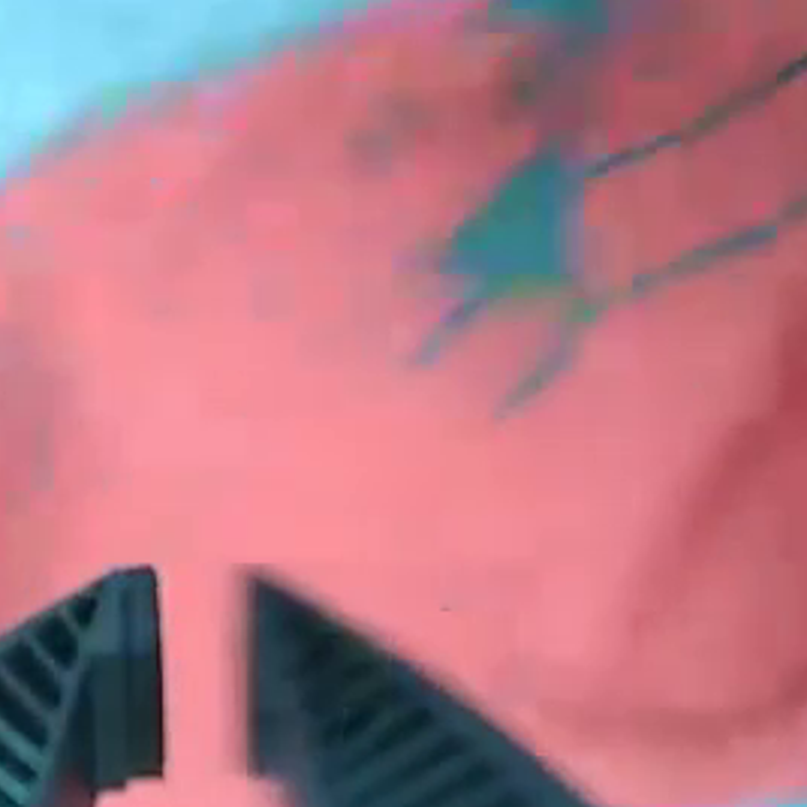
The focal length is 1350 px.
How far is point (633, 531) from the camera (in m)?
0.226
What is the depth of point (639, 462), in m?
0.226
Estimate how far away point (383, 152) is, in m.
0.234
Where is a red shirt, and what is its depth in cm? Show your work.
Pixel: (639, 398)
Edges: (378, 4), (744, 800)
Size in pixels = √((744 − 378)² + (800 − 4)²) = 876 px
Real size ≈ 14.7 cm
Depth = focal length × real size / size in pixels = 1350 × 14.7 / 876 = 22.7 cm
